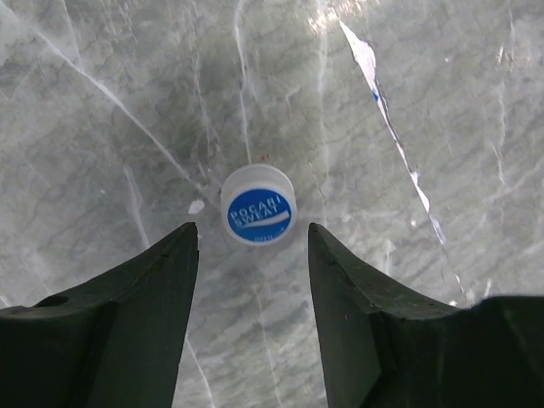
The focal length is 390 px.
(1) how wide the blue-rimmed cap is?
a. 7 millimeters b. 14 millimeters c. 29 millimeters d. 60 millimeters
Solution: c
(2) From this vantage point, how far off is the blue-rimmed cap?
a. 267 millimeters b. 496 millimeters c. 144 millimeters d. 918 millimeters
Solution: c
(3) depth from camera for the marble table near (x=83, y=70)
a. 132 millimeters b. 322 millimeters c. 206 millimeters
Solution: a
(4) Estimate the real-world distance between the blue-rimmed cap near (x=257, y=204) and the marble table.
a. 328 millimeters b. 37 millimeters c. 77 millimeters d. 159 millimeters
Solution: c
